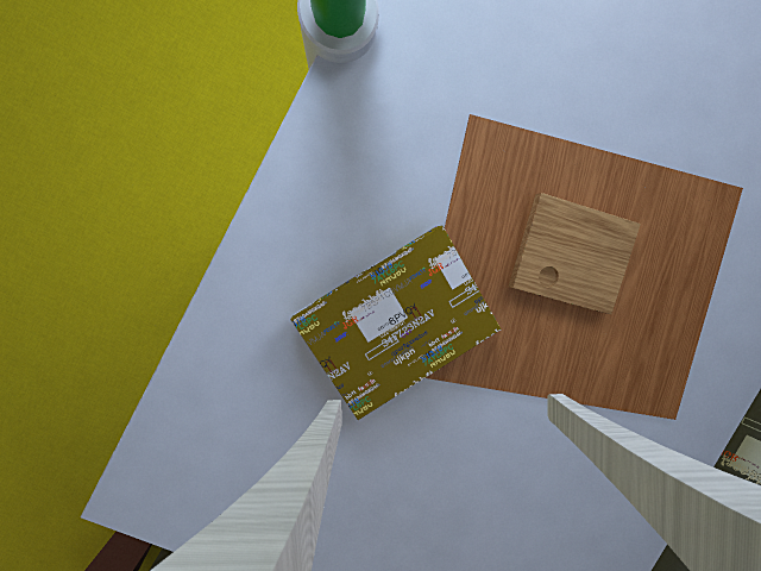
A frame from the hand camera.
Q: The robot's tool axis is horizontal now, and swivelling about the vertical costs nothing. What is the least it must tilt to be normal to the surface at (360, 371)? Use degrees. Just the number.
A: 90
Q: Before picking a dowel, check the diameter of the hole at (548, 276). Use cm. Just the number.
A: 2.7
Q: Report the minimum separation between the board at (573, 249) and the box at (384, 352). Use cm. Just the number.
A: 4.5
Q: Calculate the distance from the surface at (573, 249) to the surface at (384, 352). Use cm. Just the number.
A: 27.7
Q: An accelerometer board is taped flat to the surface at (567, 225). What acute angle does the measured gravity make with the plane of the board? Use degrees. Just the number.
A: 90
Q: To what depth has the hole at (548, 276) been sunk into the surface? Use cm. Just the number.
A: 0.6
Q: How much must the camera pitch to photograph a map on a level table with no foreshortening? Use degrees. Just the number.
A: 9
